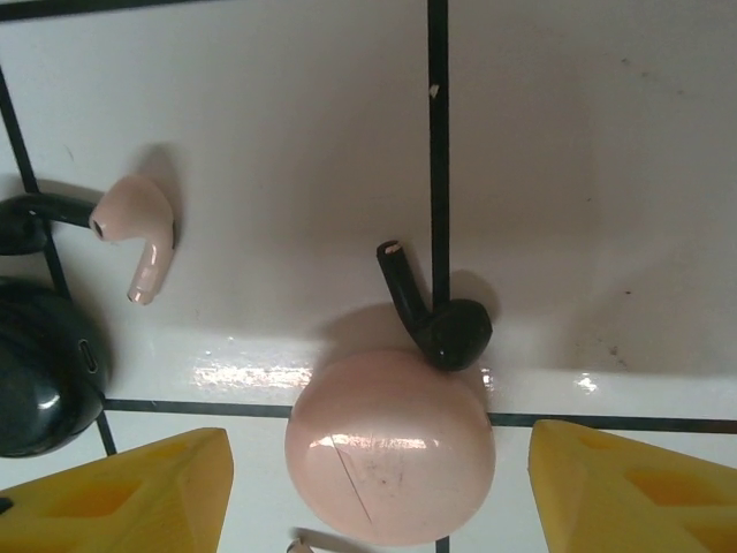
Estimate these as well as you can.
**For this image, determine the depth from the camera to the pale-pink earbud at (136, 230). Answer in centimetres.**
10 cm

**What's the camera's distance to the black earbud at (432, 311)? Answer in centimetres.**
10 cm

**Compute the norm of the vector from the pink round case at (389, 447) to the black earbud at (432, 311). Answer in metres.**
0.03 m

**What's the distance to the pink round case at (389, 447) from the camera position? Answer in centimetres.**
10 cm

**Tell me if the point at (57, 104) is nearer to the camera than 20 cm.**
yes

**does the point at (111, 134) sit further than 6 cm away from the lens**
yes

